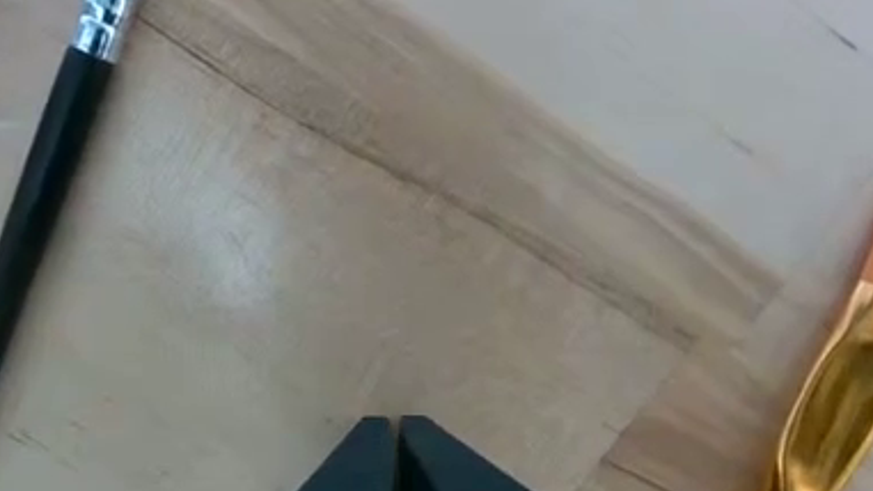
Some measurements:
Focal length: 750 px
how far the silver ferrule at (x=106, y=5) from gripper fingers
Answer in cm. 7.5 cm
Gripper-to-gold ferrule at (x=860, y=382) alignment offset, please. Answer in cm. Right by 6.1 cm, up by 1.3 cm
How far into the scene is the gold ferrule at (x=860, y=382), counting from the camera? Answer in cm. 10.1 cm
